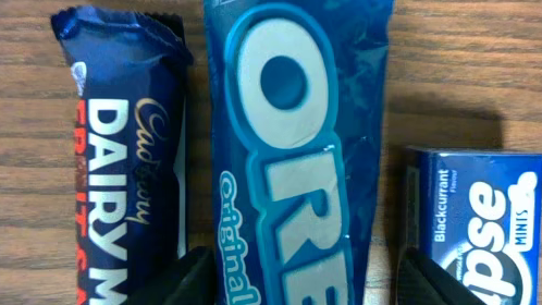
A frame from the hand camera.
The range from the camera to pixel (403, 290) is 9.0 centimeters.
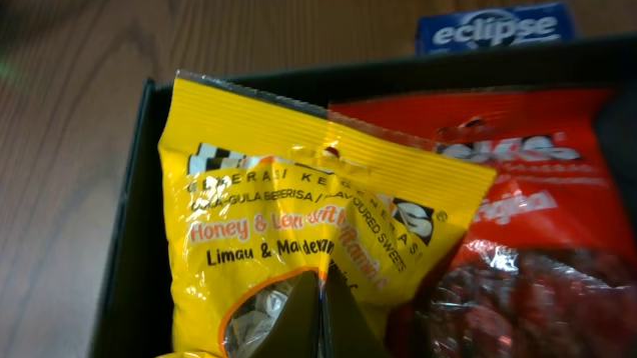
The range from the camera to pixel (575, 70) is 11.2 centimeters.
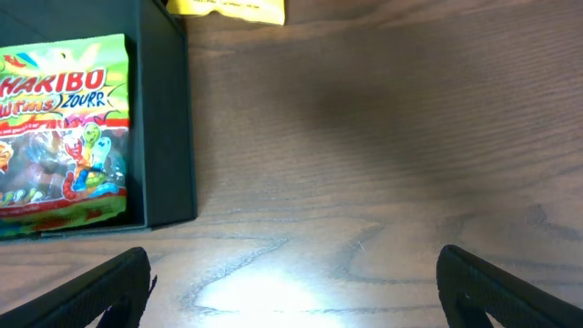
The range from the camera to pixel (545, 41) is 26.3 centimeters.
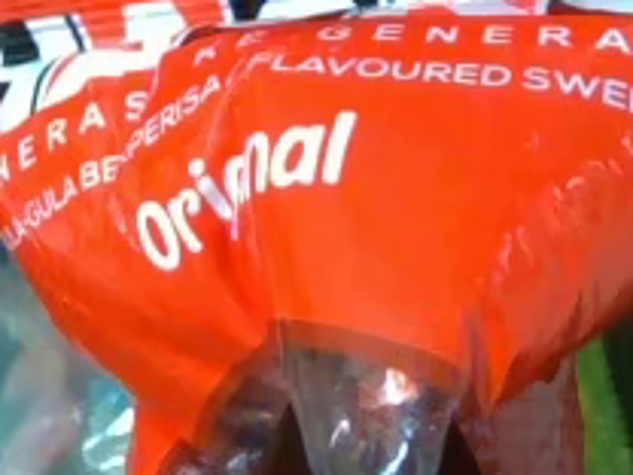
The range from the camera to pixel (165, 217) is 9.1 centimeters.
